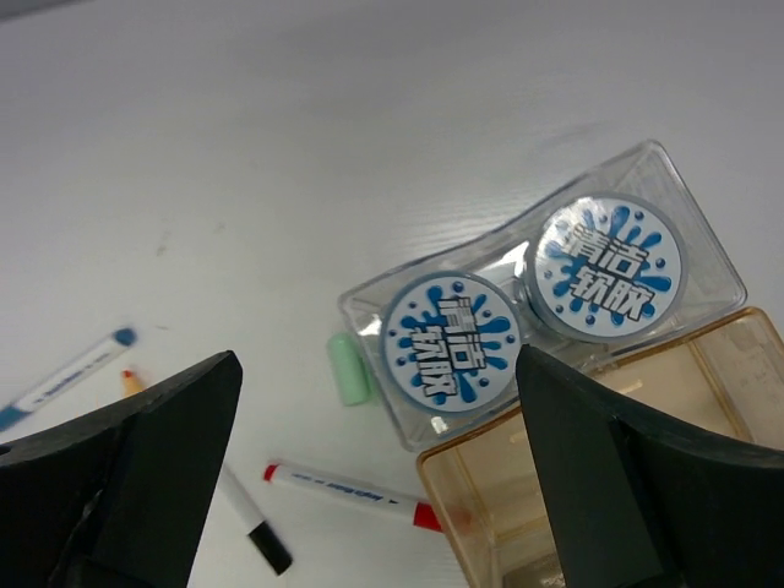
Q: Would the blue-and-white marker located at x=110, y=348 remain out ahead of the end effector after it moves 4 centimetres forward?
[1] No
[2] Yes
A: 2
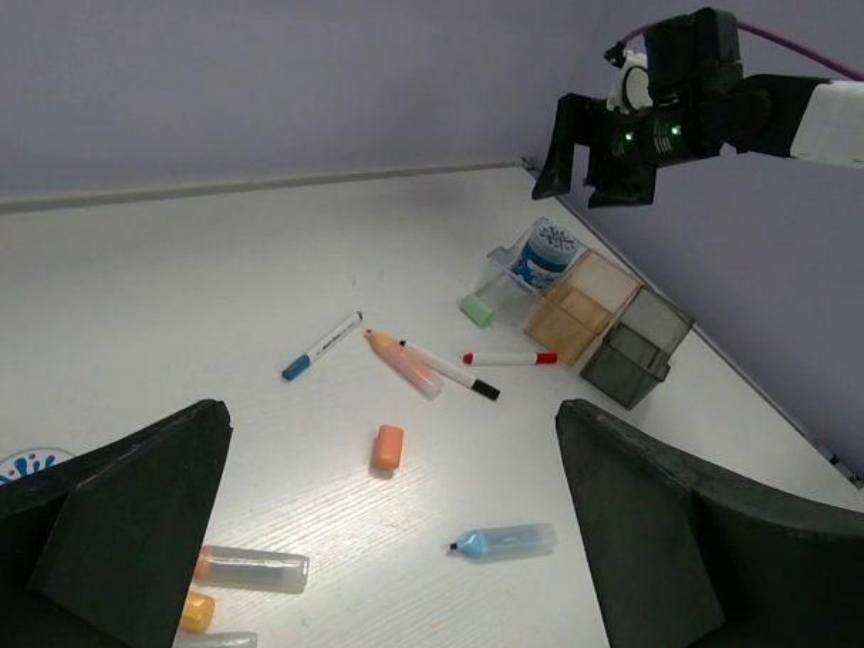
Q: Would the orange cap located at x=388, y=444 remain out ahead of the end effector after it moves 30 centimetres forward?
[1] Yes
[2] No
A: 2
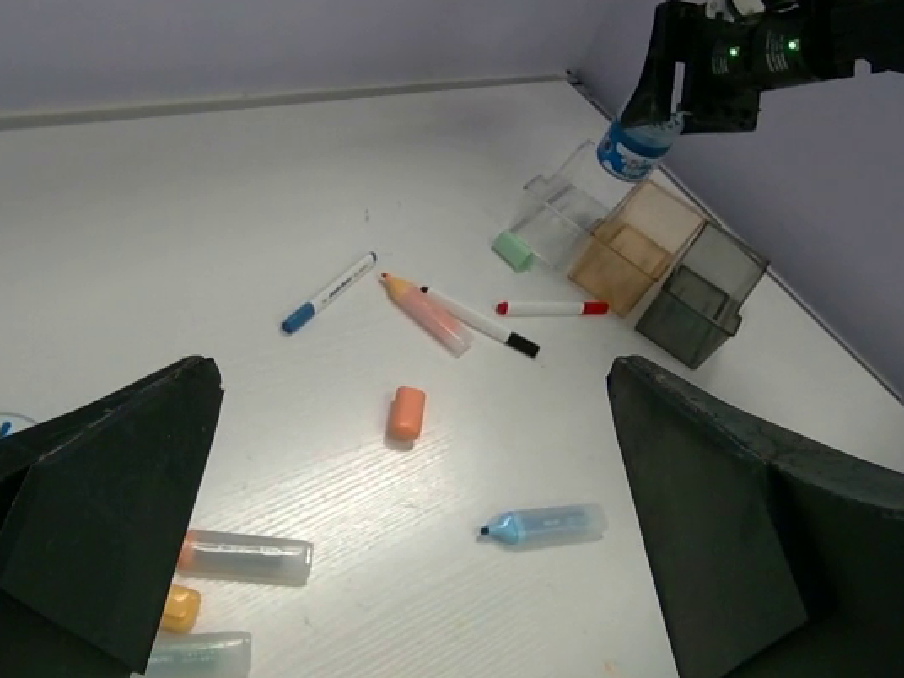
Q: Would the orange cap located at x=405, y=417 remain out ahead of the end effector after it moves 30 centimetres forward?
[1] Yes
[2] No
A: 2
